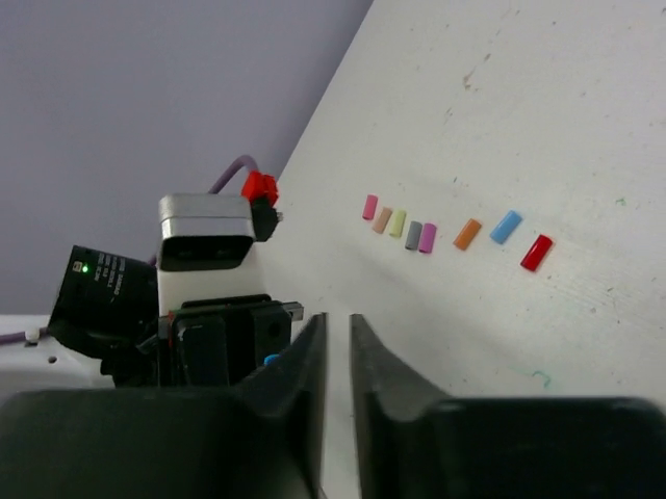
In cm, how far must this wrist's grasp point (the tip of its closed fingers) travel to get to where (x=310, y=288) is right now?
40.5

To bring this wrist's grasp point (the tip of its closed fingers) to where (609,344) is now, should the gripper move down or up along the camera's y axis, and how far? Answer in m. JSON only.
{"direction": "down", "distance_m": 0.044}

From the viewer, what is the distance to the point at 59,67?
54.2 cm

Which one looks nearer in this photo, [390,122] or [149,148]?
[390,122]

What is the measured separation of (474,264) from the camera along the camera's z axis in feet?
1.252

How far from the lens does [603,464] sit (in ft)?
0.101

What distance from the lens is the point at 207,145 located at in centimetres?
67.8

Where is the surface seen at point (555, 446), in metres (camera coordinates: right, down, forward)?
(0.017, 0.015, 0.032)

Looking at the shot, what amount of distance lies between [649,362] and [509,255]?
0.427ft

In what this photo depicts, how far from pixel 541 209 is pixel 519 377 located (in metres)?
0.143

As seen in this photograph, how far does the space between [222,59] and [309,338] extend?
2.113ft

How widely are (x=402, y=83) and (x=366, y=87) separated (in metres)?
0.078

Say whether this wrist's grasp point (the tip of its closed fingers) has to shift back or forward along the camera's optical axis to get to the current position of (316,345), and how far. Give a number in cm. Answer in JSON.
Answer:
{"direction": "back", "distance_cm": 3.8}

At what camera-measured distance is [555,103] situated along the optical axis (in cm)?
37.5

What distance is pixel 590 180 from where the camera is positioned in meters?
0.328

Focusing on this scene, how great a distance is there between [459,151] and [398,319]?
0.193m

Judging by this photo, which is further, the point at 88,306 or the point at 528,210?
the point at 528,210

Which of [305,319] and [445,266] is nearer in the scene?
[445,266]

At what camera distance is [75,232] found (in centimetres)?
62.8

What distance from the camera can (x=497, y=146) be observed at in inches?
15.98

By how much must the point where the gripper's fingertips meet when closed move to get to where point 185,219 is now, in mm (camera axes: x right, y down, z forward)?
(-68, -34, 33)

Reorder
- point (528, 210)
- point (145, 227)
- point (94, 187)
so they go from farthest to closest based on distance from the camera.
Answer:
point (145, 227) > point (94, 187) > point (528, 210)

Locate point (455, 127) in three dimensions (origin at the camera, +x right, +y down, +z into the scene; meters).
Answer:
(0.128, -0.144, 0.457)

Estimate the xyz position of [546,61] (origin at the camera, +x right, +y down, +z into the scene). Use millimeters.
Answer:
(201, -190, 397)

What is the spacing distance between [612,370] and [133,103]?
664 mm

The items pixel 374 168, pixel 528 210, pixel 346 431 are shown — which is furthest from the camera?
pixel 374 168

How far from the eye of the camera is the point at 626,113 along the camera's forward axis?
0.324 metres
